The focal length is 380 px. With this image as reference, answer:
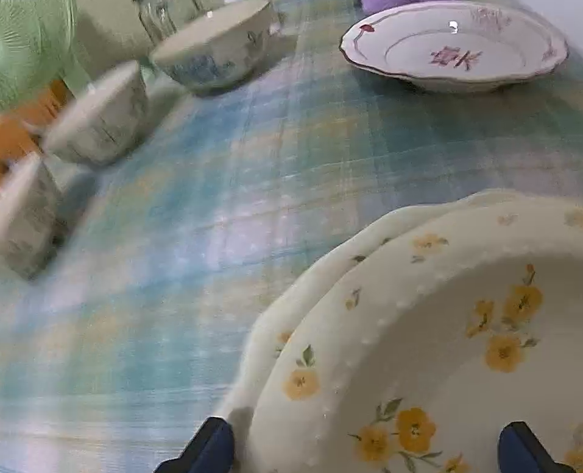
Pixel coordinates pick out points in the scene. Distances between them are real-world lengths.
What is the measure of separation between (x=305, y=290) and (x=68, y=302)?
8.66 inches

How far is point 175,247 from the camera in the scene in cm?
23.3

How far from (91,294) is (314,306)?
0.200 meters

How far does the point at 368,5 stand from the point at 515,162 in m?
0.296

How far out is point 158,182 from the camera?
0.958 feet

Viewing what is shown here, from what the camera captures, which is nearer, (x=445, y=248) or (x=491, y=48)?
(x=445, y=248)

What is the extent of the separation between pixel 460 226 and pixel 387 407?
65 mm

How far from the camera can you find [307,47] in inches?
14.28

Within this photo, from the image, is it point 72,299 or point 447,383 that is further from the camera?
point 72,299

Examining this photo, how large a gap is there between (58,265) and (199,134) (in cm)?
16.8

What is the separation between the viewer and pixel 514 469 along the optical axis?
7.5cm

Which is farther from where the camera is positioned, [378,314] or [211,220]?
[211,220]

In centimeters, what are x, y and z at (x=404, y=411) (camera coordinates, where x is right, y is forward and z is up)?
(3.4, 10.1, -5.3)

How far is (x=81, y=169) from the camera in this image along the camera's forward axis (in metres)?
0.398

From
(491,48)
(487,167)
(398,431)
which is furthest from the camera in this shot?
(491,48)

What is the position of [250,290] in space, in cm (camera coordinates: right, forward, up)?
(-2.1, 18.9, -2.7)

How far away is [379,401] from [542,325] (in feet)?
0.210

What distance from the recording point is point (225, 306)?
189mm

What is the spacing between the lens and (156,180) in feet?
0.969

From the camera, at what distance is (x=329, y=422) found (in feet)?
0.302

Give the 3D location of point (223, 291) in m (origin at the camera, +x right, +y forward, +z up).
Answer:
(-0.036, 0.195, -0.028)

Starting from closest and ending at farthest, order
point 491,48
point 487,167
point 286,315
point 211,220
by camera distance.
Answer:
point 286,315 → point 487,167 → point 211,220 → point 491,48

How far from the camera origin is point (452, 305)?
107 millimetres
